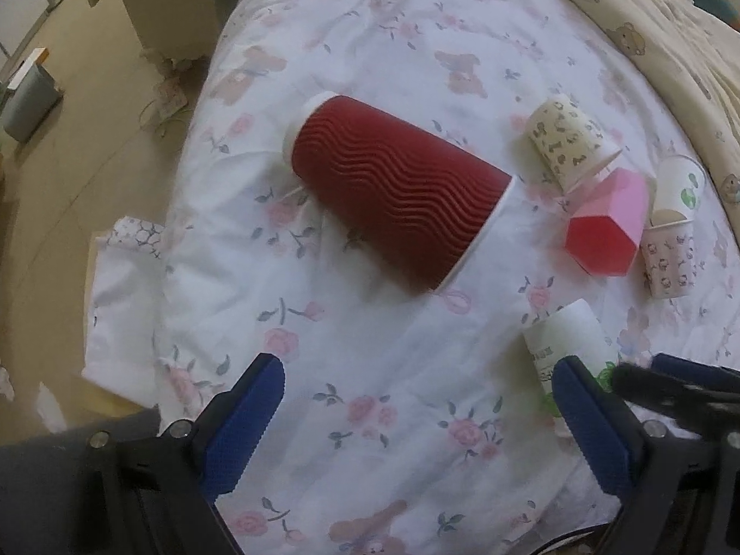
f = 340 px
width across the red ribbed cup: 0.069 meters
